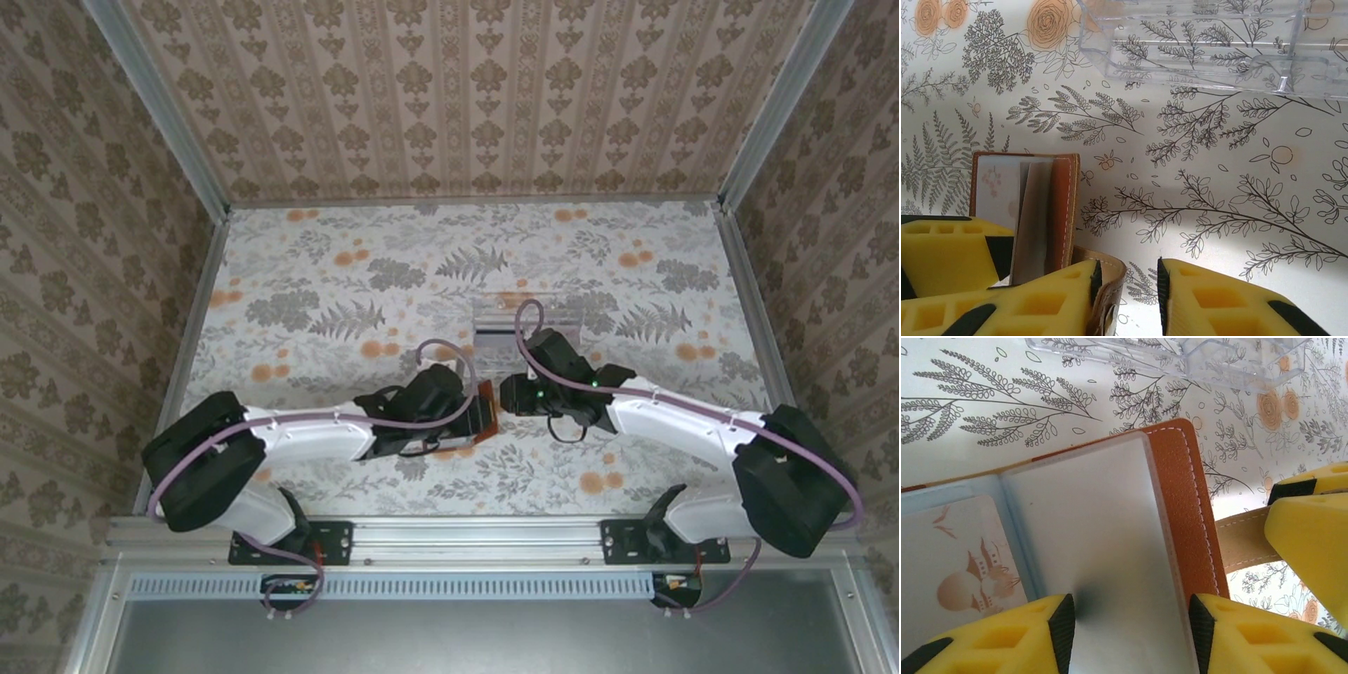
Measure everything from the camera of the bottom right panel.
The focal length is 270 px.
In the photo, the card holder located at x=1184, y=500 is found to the right of the gripper.
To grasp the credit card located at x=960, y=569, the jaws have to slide left.
